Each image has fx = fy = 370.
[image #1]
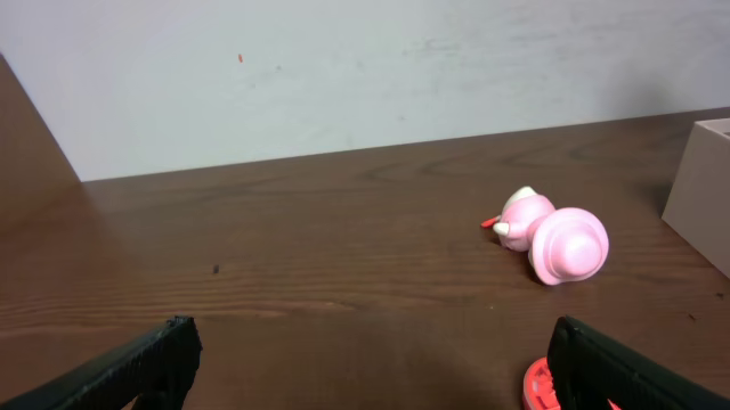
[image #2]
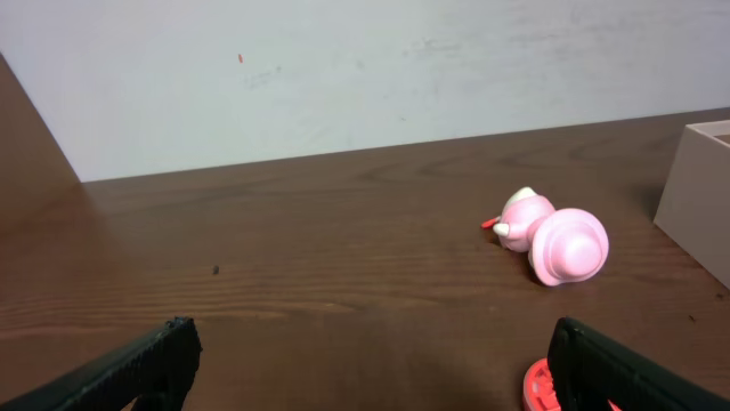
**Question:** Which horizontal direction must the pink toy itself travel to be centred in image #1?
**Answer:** left

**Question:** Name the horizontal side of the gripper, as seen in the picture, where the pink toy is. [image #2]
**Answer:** right

